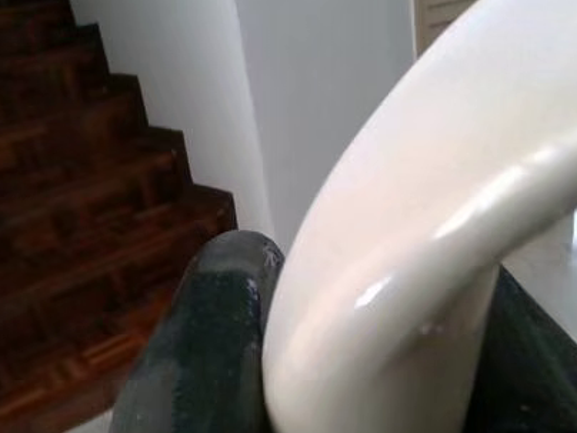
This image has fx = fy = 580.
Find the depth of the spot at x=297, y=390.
5.6 centimetres

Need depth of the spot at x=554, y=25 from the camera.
6.4 centimetres

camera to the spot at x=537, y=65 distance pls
6.3 centimetres

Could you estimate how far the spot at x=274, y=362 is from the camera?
5.8 centimetres

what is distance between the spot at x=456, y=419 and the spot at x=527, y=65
3.8 centimetres

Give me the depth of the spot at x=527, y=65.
6.4 centimetres

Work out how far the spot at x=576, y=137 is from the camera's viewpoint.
5.7 centimetres

